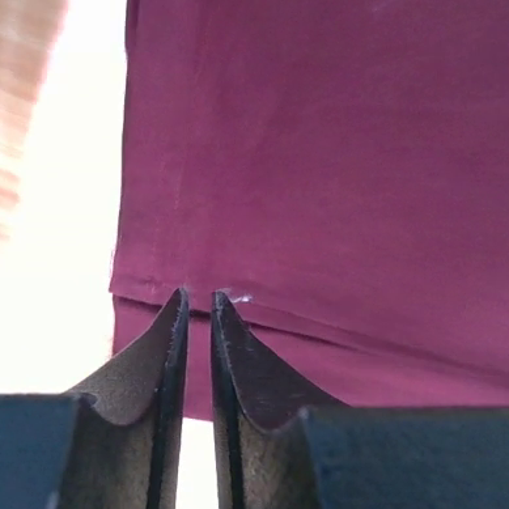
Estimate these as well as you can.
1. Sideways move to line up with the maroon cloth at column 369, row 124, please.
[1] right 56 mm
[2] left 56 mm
[1] right 56 mm
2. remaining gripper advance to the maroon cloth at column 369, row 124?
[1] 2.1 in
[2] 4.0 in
[1] 2.1 in
